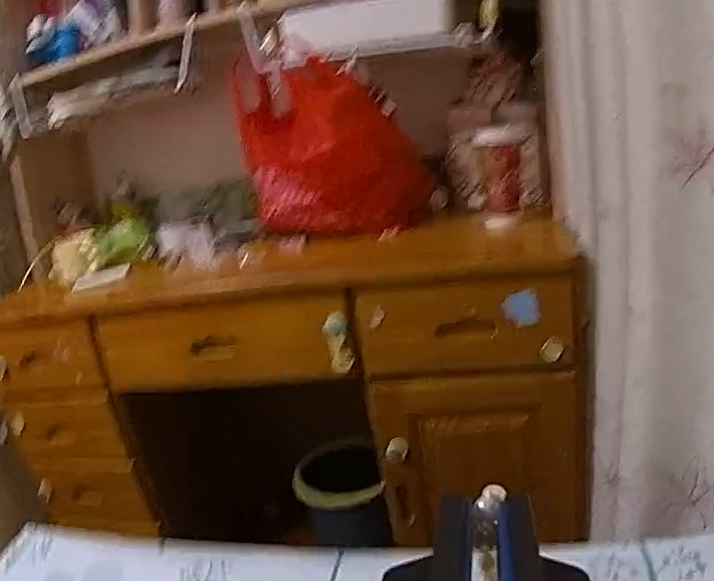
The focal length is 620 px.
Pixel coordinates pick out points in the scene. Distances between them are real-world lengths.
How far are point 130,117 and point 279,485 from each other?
101.2 cm

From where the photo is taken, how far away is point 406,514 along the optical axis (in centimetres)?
103.7

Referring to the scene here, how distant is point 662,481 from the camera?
0.572 metres

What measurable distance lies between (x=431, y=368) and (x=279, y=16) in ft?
2.299

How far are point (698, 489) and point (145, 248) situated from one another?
1160mm

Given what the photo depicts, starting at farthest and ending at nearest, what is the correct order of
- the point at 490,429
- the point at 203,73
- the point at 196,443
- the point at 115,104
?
the point at 196,443
the point at 203,73
the point at 115,104
the point at 490,429

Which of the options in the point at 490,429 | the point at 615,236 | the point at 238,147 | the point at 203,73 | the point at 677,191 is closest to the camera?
the point at 677,191

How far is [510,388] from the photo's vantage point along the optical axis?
3.030 feet

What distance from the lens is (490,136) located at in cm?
101.3

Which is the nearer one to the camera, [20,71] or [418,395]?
[418,395]

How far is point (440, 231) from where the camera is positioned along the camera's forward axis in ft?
3.516

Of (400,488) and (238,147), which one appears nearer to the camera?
(400,488)

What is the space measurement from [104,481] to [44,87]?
2.827ft

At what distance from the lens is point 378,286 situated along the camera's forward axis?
91.9 cm

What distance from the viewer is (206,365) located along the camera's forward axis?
1022mm

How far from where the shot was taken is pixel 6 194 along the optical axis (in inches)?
50.81

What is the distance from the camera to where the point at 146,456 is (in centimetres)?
116.4

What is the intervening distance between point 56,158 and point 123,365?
66.0 centimetres

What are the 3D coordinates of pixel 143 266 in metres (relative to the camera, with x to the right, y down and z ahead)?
(-0.440, -0.054, 1.207)

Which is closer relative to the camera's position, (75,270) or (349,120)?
(349,120)

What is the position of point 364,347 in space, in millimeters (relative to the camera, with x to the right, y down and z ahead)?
(11, 87, 951)

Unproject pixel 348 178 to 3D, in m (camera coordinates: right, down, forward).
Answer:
(-0.017, -0.189, 1.036)

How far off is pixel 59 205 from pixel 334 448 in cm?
89.8
